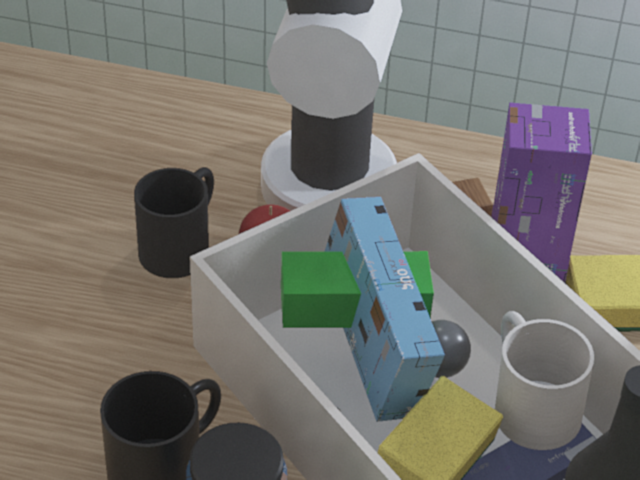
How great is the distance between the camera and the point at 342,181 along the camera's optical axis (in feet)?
5.017

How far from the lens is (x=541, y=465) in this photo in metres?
1.281

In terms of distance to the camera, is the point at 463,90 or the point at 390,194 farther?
the point at 463,90

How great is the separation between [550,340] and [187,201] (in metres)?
0.411

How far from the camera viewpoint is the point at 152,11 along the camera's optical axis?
6.230 ft

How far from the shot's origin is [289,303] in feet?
4.282

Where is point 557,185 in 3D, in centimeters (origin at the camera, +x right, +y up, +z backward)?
(22.0, 5.0, -138.5)

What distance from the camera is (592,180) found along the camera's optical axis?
1.613 m

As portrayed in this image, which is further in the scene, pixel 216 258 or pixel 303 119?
pixel 303 119

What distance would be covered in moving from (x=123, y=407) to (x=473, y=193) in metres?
0.468

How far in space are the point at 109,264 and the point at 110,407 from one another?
0.258 m

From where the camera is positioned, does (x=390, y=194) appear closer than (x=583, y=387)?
No

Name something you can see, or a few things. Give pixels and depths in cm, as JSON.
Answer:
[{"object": "sponge", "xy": [441, 435], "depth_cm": 124.7}]

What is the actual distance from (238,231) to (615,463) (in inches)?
21.67

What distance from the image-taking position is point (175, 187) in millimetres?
1493

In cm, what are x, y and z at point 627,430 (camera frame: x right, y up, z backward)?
(21.2, -13.1, -102.9)

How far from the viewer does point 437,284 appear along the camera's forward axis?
1.488 m

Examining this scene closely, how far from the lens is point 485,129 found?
189.1cm
